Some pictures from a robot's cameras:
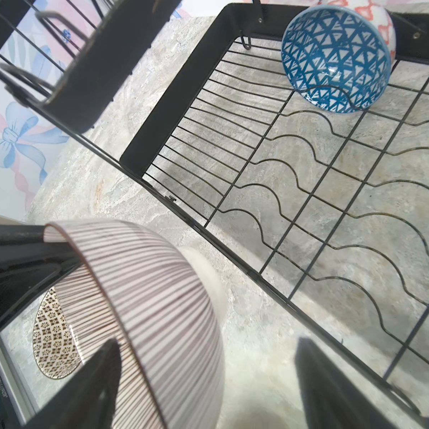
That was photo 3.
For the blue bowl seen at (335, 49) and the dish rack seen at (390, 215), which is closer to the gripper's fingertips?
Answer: the dish rack
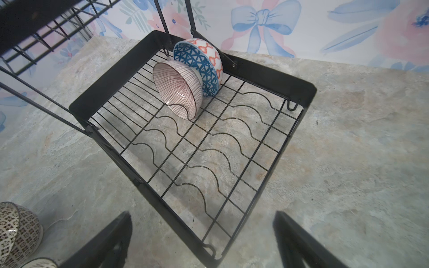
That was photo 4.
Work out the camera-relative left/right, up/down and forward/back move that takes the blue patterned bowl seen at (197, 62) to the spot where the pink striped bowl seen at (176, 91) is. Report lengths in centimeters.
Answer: left by 4.8 cm, down by 2.9 cm, forward by 6.4 cm
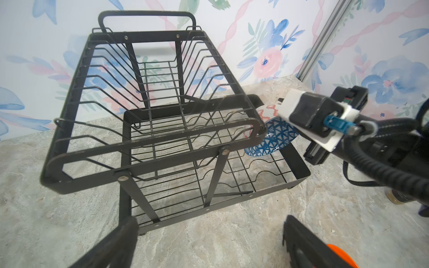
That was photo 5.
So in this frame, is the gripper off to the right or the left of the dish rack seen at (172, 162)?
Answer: right
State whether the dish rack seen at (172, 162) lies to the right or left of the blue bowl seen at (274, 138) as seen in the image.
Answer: left
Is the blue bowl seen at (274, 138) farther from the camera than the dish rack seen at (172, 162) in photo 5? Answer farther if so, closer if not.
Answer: farther
